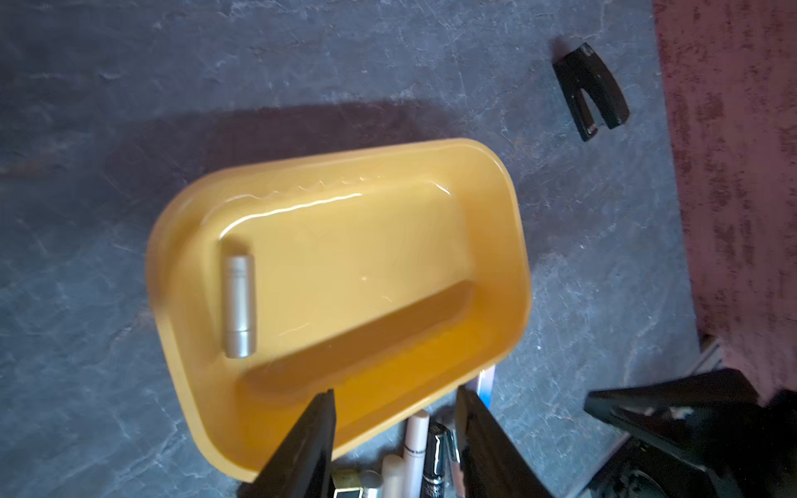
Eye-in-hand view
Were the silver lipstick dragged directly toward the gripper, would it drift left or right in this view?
Right.

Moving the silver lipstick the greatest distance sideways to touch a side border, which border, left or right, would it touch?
Right.

